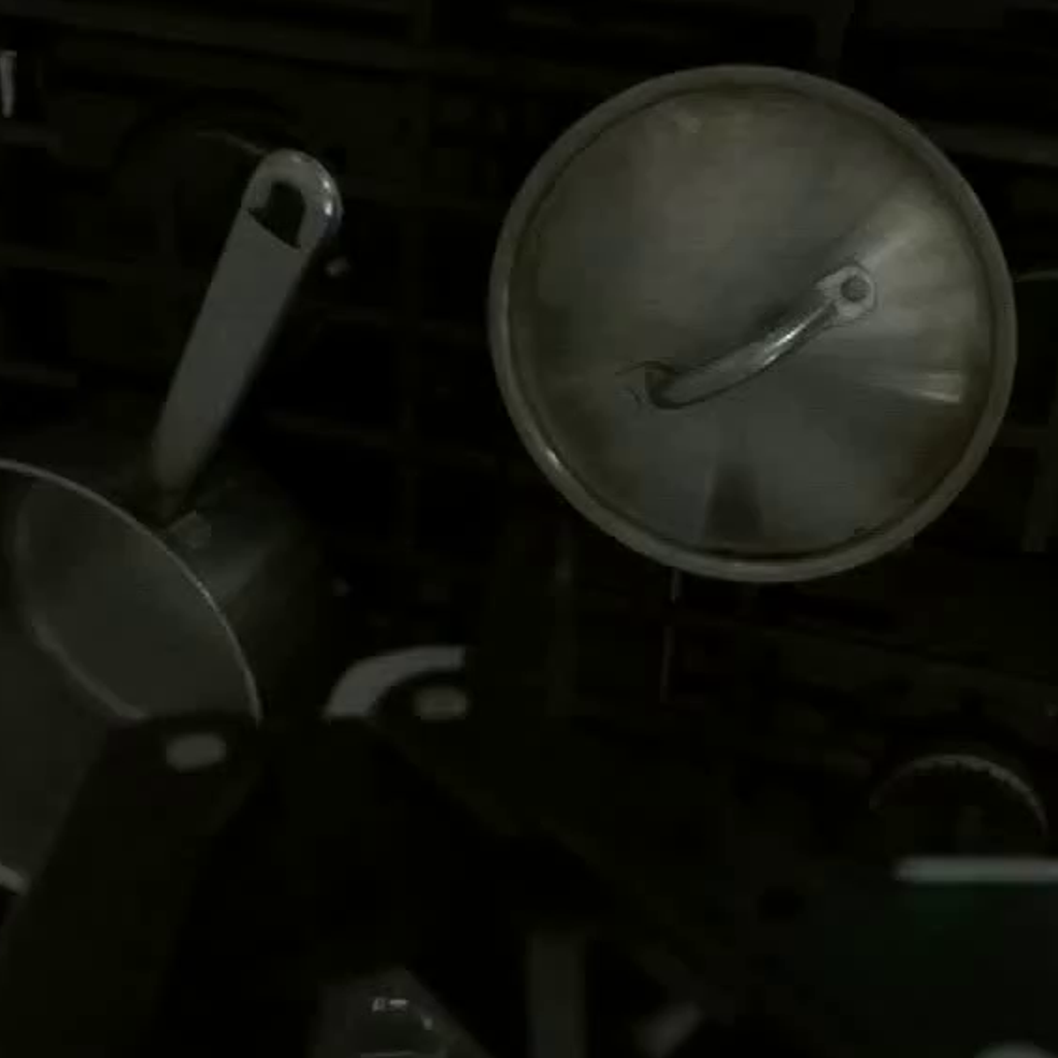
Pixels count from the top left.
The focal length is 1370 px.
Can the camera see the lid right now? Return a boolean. True
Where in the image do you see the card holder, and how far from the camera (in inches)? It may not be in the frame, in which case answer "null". null
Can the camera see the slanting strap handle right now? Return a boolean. True
